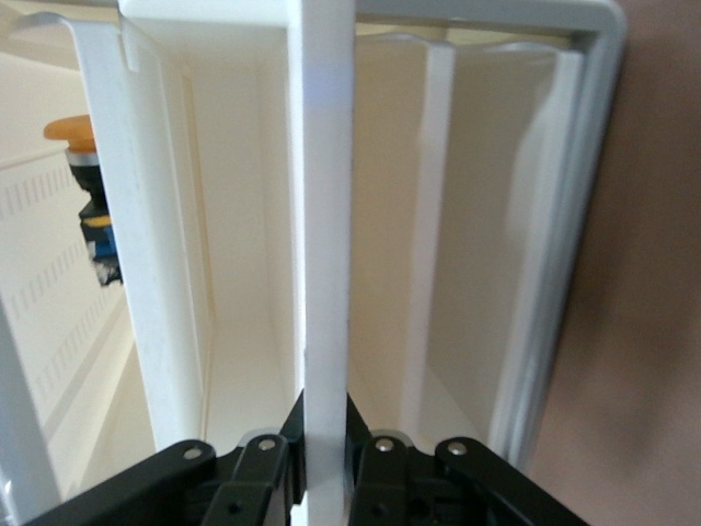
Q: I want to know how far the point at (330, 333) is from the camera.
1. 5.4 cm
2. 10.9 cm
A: 2. 10.9 cm
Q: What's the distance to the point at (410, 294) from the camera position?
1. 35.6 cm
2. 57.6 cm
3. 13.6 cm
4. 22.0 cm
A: 4. 22.0 cm
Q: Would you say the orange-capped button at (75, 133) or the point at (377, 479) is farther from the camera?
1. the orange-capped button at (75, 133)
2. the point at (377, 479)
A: 1. the orange-capped button at (75, 133)
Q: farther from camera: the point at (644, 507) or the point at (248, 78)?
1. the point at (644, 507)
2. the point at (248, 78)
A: 2. the point at (248, 78)
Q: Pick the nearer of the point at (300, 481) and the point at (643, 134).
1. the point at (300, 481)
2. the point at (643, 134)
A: 1. the point at (300, 481)
